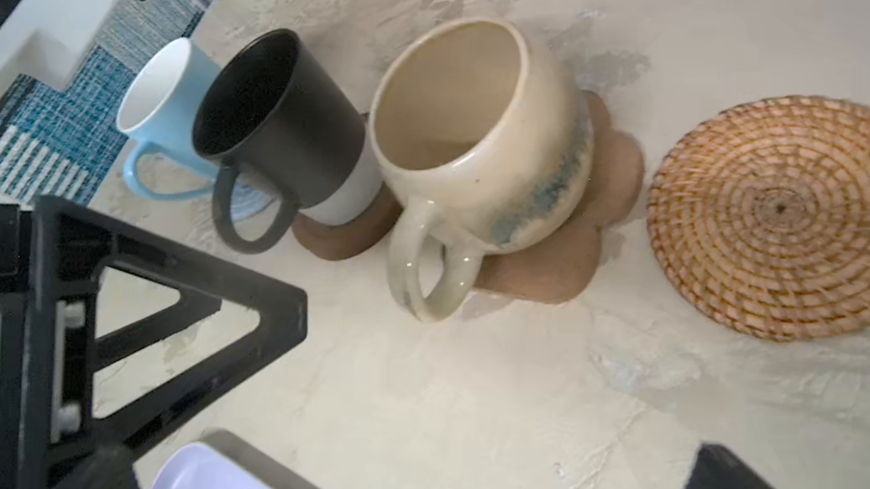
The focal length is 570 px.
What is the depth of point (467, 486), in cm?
26.1
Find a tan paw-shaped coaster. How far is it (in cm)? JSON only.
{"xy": [547, 275], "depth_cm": 28.5}
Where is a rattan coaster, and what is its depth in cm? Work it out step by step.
Location: (799, 218)
Edge pixels: (784, 98), (814, 337)
Apparent span = √((814 − 784)² + (337 − 98)²) = 241 px
True span ≈ 10.3 cm
Distance = focal length × true span ÷ apparent span = 570 × 10.3 ÷ 241 = 24.4 cm
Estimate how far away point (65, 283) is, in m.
0.124
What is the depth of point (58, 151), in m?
0.725
